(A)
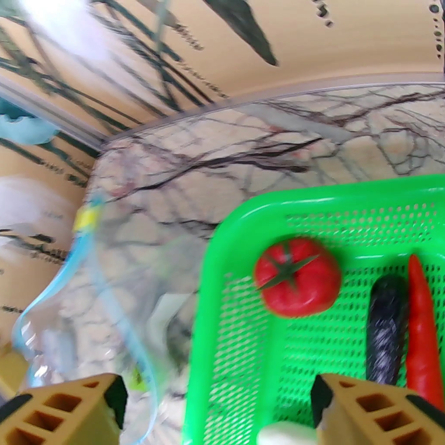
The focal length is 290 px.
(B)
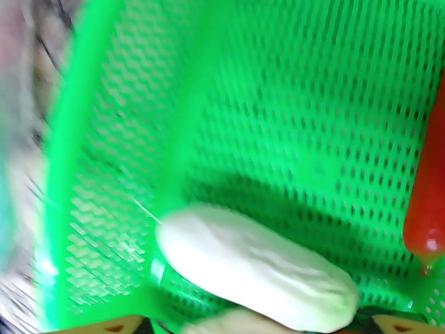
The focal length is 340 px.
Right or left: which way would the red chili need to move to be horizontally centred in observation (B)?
left
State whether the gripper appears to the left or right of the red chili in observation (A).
left
